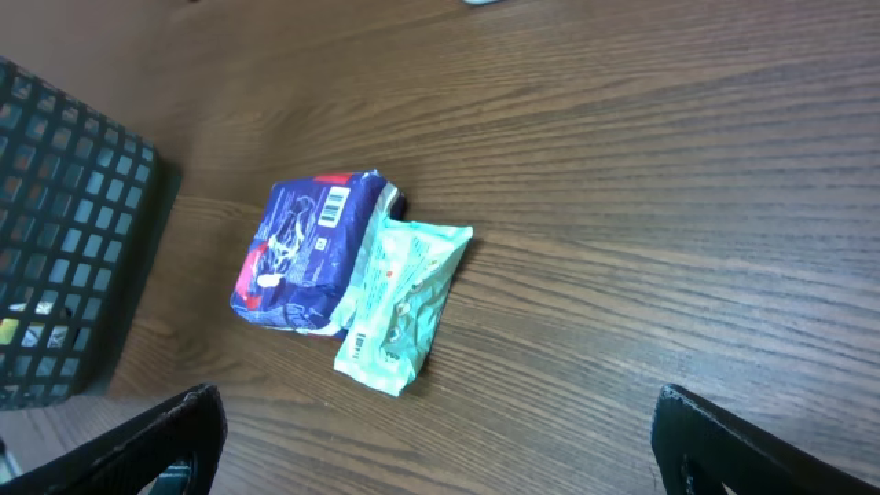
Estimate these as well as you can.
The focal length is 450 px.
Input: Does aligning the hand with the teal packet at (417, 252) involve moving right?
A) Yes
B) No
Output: B
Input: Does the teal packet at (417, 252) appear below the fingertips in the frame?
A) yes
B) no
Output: B
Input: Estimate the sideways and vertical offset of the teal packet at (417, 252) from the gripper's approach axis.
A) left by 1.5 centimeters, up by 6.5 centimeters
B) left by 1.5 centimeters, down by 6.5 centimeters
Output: B
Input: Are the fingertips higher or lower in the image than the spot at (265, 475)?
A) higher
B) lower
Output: A
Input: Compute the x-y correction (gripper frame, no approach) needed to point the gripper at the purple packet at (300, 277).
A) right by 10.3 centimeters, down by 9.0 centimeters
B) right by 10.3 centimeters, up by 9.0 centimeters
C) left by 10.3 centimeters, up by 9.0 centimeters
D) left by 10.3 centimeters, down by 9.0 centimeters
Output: D
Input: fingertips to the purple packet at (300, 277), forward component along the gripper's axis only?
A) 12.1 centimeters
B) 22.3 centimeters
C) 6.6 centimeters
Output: B
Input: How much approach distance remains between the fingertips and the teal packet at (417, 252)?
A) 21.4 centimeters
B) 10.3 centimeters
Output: A
